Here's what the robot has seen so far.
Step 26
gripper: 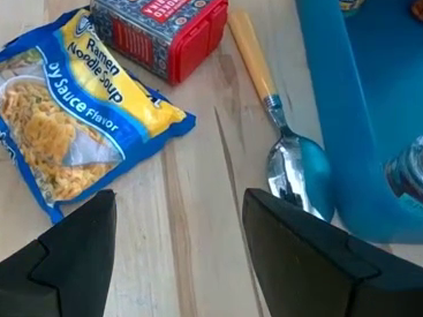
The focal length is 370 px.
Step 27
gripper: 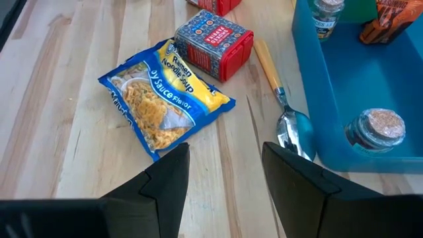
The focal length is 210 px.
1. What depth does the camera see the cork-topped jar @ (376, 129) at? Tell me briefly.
It's about 0.184 m away.
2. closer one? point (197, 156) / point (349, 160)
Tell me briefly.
Point (349, 160), by the look of it.
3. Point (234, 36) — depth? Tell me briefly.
The camera is 0.266 m from point (234, 36).
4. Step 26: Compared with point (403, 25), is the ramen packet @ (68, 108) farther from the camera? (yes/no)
no
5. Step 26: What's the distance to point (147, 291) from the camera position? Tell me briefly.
Its depth is about 0.217 m.
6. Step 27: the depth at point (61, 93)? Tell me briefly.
The camera is 0.290 m from point (61, 93).
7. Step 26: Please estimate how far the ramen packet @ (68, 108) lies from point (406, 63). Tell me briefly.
Approximately 0.261 m.
